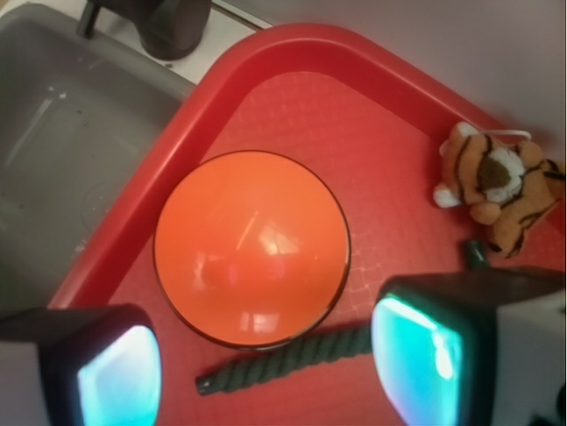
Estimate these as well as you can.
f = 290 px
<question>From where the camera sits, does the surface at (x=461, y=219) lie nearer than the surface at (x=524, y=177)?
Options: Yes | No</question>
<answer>No</answer>
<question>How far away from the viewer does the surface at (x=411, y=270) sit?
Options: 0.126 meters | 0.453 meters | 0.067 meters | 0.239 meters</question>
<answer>0.126 meters</answer>
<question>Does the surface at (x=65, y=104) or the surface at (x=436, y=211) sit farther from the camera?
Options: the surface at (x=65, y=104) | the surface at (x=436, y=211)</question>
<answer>the surface at (x=65, y=104)</answer>
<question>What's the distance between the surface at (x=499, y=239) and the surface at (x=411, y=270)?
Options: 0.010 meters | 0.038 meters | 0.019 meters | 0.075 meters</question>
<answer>0.038 meters</answer>
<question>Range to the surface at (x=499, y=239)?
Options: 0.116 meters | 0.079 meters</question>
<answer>0.116 meters</answer>
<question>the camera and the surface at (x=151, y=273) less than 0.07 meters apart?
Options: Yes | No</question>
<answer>No</answer>
